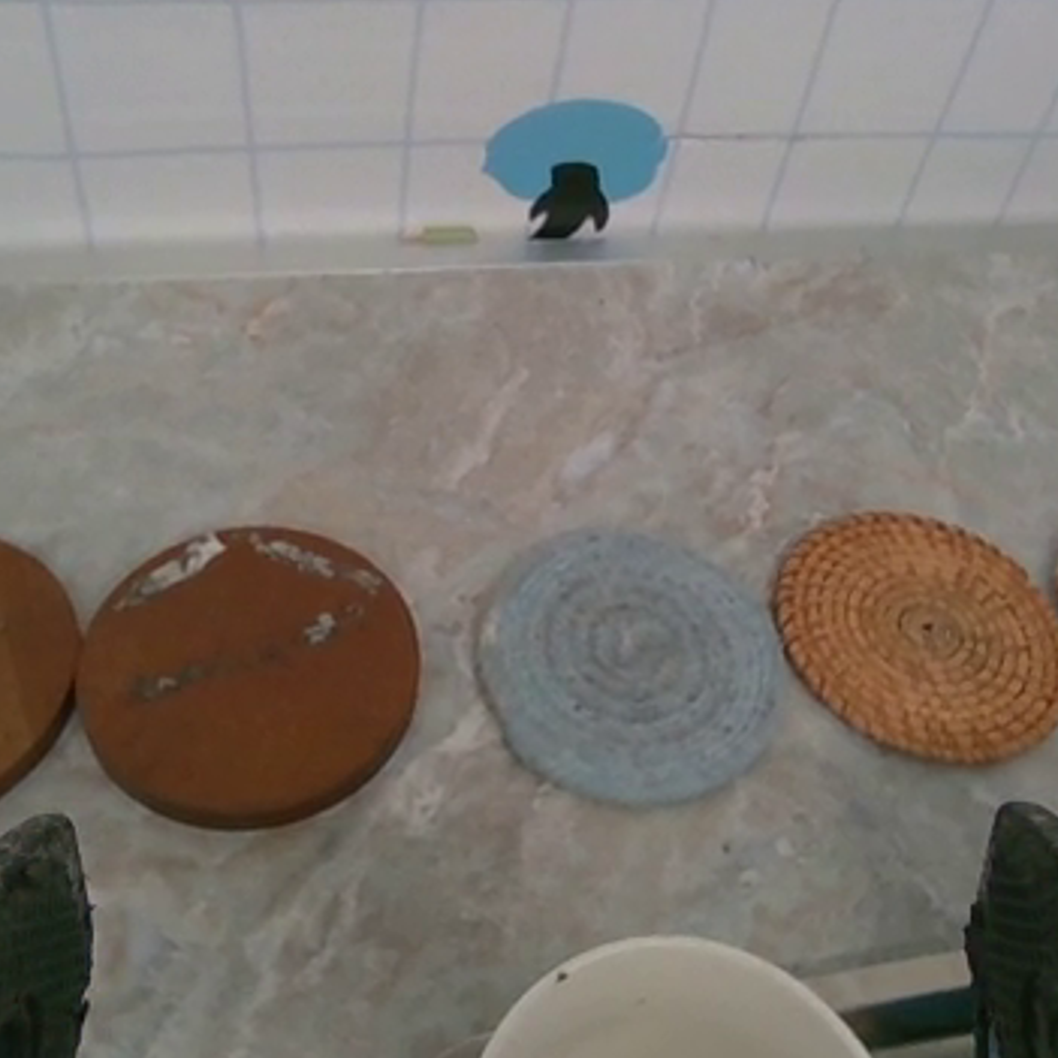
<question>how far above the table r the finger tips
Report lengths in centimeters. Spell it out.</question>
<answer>Twenty-five centimetres.</answer>
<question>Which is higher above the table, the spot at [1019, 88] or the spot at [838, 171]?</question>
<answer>The spot at [1019, 88].</answer>
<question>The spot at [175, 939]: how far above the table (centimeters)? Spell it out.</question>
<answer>Zero centimetres.</answer>
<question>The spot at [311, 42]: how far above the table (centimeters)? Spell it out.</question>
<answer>Nine centimetres.</answer>
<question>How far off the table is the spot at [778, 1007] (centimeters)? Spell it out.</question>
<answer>Ten centimetres.</answer>
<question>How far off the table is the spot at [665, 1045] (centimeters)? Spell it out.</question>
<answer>Seven centimetres.</answer>
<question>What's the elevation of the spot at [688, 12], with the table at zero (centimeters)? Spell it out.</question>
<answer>Ten centimetres.</answer>
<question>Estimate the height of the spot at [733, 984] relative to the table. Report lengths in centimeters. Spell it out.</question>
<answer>Ten centimetres.</answer>
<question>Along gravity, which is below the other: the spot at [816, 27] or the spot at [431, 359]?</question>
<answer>The spot at [431, 359].</answer>
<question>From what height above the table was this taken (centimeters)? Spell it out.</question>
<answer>Thirty-four centimetres.</answer>
